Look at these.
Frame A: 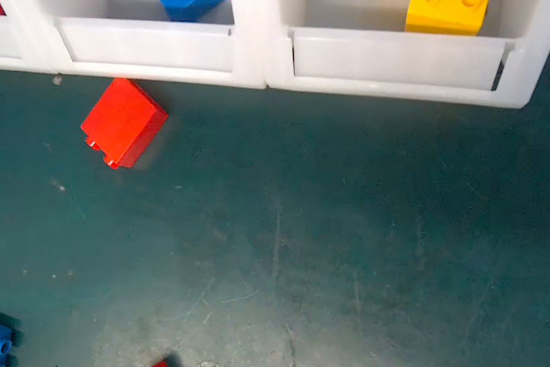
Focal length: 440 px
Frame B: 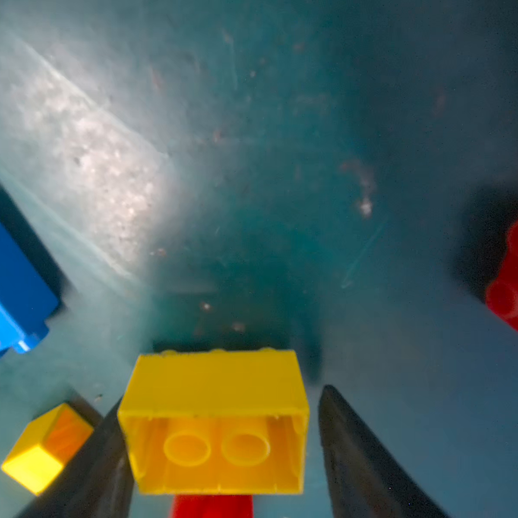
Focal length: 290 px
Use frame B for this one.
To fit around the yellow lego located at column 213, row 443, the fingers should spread 4.8 cm.
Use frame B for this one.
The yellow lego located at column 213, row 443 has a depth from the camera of 8.1 cm.
